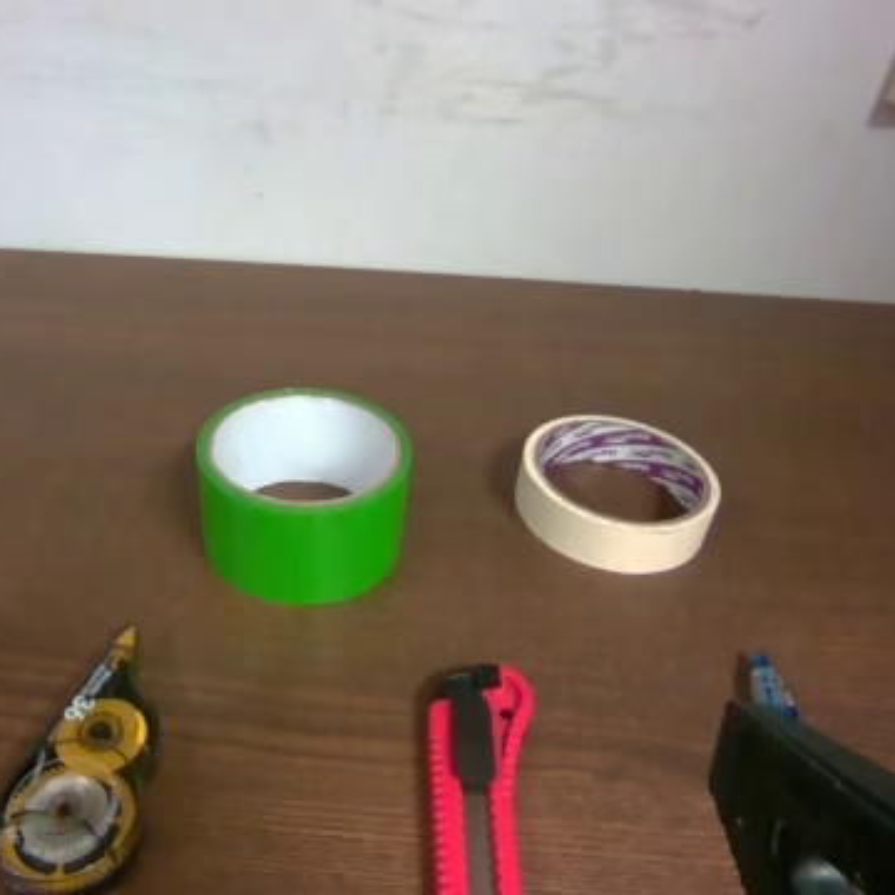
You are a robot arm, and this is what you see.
How far is the red box cutter beyond where the jaws currently end, along the gripper axis (inches)? -> 5.6
How far is the green tape roll located at x=302, y=550 beyond where the jaws currently end, along the gripper axis (inches)? -> 7.8
How far is the cream tape roll located at x=632, y=548 beyond where the jaws currently end, along the gripper axis (inches)? -> 9.0
How far is the blue pen beyond where the jaws currently end, along the gripper axis (inches)? -> 6.5
How far do the fingertips need to slide left or right to match up with the green tape roll located at x=302, y=550 (inches)? Positive means right. -> -0.6
how far left or right do the fingers have to go to be in line with the blue pen
Give it in inches. Positive means right. -> 6.4
